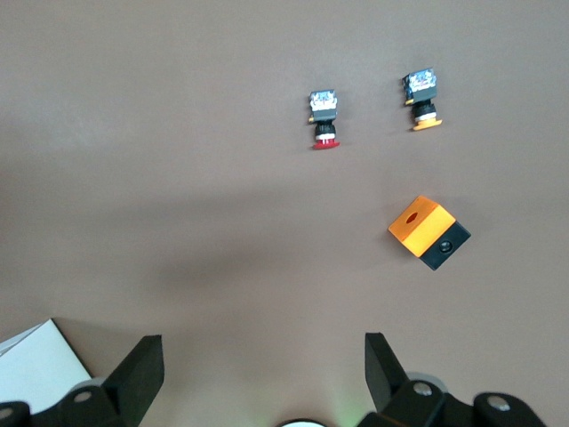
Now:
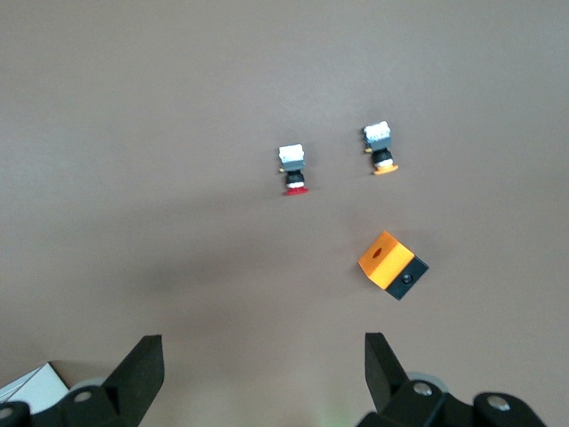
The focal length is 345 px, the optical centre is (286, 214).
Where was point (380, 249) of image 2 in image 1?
[415, 214]
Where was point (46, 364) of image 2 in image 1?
[49, 320]
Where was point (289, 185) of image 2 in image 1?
[318, 137]
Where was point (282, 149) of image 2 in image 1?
[313, 95]
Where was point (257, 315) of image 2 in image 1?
[274, 281]
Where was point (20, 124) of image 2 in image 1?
[26, 56]
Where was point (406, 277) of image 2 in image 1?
[445, 244]
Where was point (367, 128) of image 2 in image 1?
[409, 77]
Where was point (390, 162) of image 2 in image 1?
[433, 115]
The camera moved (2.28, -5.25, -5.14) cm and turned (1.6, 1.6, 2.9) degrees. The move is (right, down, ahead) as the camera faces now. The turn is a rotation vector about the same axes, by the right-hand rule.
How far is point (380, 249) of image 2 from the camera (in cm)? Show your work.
In image 1: (415, 214)
Lens distortion: small
Without the rotation = (415, 214) rotated by (-1.6, -1.6, -2.9) degrees = (404, 217)
Parallax in y = 217 - 249 = -32 px
Pixels from centre = 217 - 214 = 3 px
Depth = (focal length * move down - pixels from centre * move ahead) / parallax = (345 * (-5.25) - 3 * (-5.14)) / (-32) = (-1811.25 - (-15.42)) / (-32) = -1795.83 / (-32) = 56.1 cm
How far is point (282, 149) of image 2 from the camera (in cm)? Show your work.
In image 1: (313, 95)
Lens distortion: small
Without the rotation = (313, 95) rotated by (-1.6, -1.6, -2.9) degrees = (297, 105)
Parallax in y = 105 - 149 = -44 px
Pixels from centre = 105 - 214 = -109 px
Depth = (focal length * move down - pixels from centre * move ahead) / parallax = (345 * (-5.25) - (-109) * (-5.14)) / (-44) = (-1811.25 - 560.26) / (-44) = -2371.51 / (-44) = 53.9 cm
